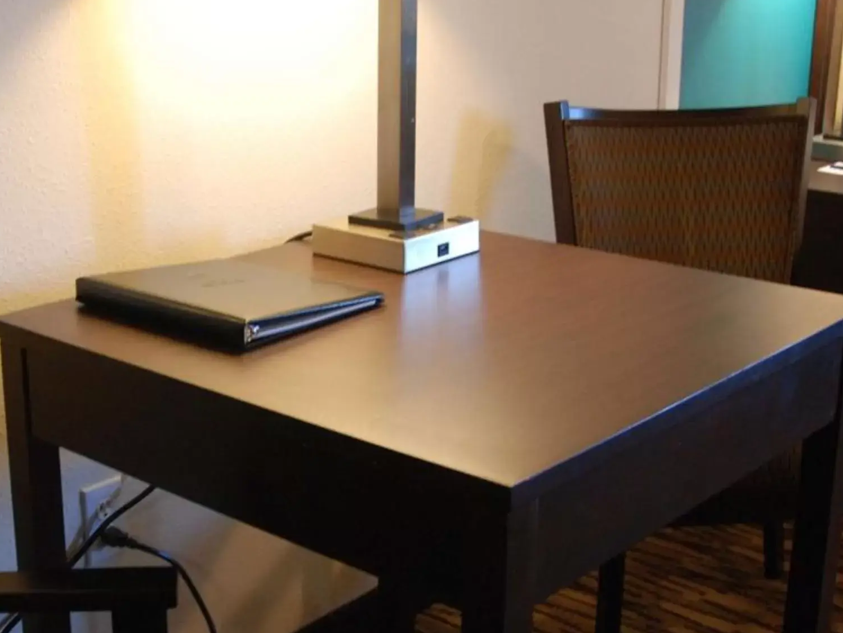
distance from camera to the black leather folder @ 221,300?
7.3 ft, roughly.

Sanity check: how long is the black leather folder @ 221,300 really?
close to 1.2 ft

